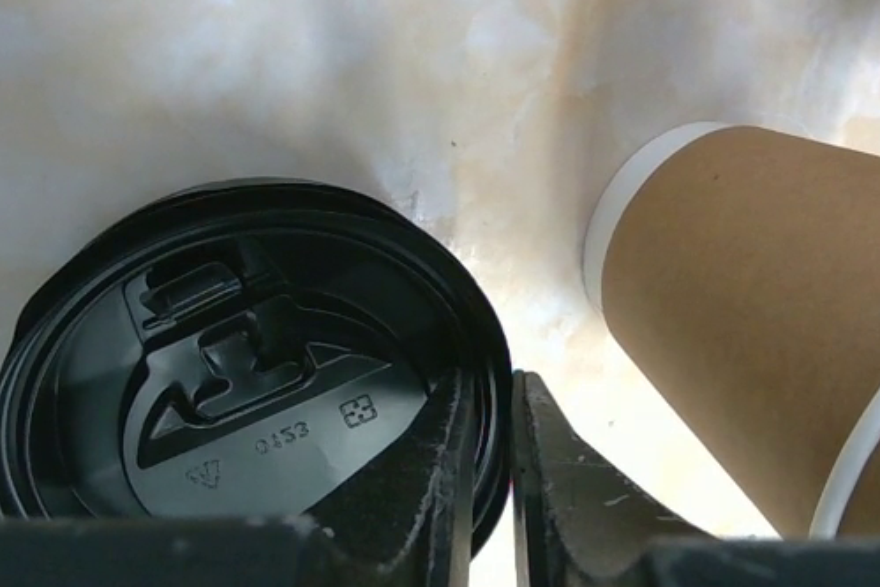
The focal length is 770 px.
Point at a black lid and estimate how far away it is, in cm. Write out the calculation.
Position in the image: (244, 337)
Edge pixels: (14, 338), (508, 375)
Size in pixels = √((508 - 14)² + (375 - 338)²) = 495 px
Real size ≈ 8.3 cm
Depth = focal length × real size / size in pixels = 770 × 8.3 / 495 = 12.9 cm
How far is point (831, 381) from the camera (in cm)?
11.9
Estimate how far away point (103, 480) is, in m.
0.127
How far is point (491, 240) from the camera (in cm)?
17.9
